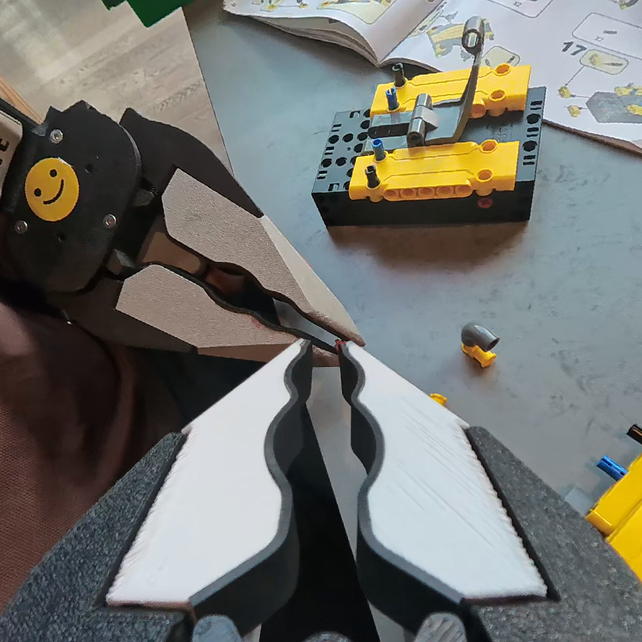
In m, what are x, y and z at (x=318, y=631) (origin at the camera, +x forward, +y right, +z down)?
(0.161, -0.001, 0.128)

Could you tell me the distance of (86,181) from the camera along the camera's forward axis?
0.192 meters

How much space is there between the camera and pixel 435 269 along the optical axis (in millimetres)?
218

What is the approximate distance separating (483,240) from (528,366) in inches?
2.73

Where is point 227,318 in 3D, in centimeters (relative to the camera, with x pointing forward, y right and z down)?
(17.9, -3.7, 0.1)

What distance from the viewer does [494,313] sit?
0.196m

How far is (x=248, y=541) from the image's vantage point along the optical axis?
0.067 m

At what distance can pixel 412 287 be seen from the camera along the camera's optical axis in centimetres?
21.7

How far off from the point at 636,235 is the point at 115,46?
2.512 meters

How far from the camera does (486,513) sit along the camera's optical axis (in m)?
0.072

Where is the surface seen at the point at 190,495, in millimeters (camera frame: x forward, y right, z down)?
(76, -24, 32)

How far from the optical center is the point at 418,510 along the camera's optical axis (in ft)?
0.237

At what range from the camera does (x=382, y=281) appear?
22.5cm

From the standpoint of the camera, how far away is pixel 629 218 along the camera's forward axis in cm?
19.9
